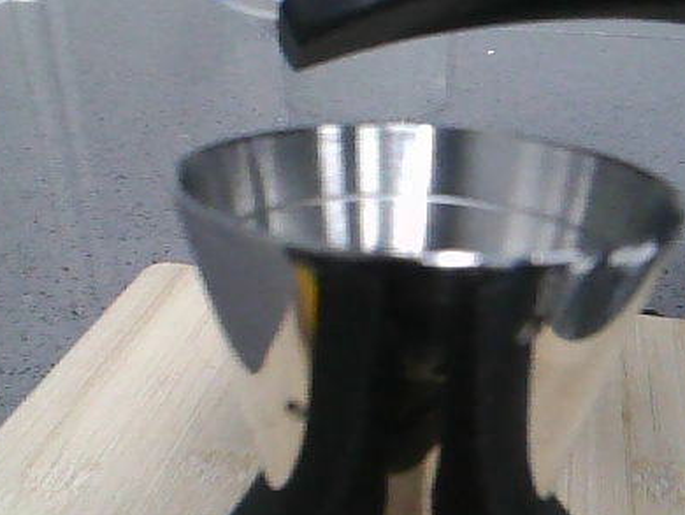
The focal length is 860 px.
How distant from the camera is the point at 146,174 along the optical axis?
0.462 m

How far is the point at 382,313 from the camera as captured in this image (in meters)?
0.063

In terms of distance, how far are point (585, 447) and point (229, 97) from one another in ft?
1.283

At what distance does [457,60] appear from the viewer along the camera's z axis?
2.110ft

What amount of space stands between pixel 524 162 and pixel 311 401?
2.01 inches

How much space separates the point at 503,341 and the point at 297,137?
51mm

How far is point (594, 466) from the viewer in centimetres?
23.6

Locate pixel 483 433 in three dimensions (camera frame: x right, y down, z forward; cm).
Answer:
(1.2, 1.5, 7.3)

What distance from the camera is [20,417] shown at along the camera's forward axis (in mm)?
263

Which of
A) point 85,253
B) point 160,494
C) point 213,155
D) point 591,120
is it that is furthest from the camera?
point 591,120

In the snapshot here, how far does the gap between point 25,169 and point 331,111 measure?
0.597 ft

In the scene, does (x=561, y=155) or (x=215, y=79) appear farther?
(x=215, y=79)

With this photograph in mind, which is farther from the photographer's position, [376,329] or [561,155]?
[561,155]

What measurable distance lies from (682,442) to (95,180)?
0.324 metres

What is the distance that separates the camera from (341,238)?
0.369 ft

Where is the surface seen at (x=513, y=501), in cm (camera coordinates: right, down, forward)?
(1.6, 2.3, 8.1)

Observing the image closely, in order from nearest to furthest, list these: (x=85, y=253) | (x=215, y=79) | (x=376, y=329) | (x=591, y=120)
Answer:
(x=376, y=329) → (x=85, y=253) → (x=591, y=120) → (x=215, y=79)

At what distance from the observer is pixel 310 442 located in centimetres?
7.7

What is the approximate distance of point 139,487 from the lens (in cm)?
23.6

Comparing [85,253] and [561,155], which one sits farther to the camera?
[85,253]

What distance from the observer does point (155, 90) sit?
58.6 cm

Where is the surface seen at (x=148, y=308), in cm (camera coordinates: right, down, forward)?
(-6.8, 1.8, 31.2)

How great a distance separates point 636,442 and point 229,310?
0.651 ft
